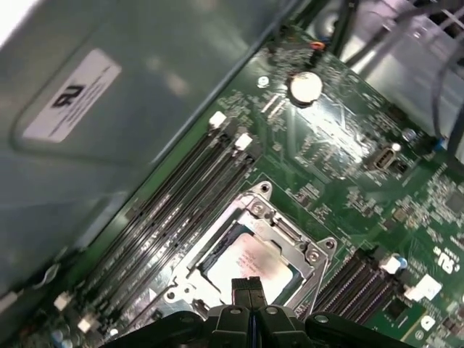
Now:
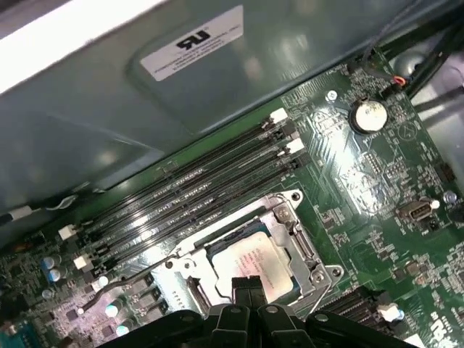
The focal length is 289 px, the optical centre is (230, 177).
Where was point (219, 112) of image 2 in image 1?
[159, 138]
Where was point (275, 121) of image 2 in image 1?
[216, 126]
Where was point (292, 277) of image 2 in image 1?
[288, 265]
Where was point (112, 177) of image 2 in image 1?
[88, 232]
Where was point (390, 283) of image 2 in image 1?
[384, 236]
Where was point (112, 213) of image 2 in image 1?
[101, 266]
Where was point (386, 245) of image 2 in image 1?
[367, 201]
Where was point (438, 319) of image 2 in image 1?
[442, 252]
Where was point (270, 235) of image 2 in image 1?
[253, 234]
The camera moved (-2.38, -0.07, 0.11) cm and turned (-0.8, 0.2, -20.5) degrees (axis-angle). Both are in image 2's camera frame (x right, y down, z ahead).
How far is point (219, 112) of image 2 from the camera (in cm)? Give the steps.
Same point in image 1: (159, 138)
Lens distortion: small
Corrected for the turn = (159, 138) rotated by (0.8, -0.2, 20.5) degrees = (177, 111)
Shift in x = 177 - 219 = -42 px
Pixels from centre = 177 - 230 = -53 px
Depth = (focal length · move right - pixels from centre · move ahead) / shift = (289 · (-2.38) - (-53) · 0.11) / (-42) = (-687.82 - (-5.83)) / (-42) = -681.99 / (-42) = 16.2 cm
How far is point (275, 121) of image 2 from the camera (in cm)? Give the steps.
Same point in image 1: (216, 126)
Lens distortion: small
Corrected for the turn = (216, 126) rotated by (0.8, -0.2, 20.5) degrees = (234, 120)
Shift in x = 234 - 275 = -41 px
Pixels from centre = 234 - 230 = 4 px
Depth = (focal length · move right - pixels from centre · move ahead) / shift = (289 · (-2.38) - 4 · 0.11) / (-41) = (-687.82 - 0.44) / (-41) = -688.26 / (-41) = 16.8 cm
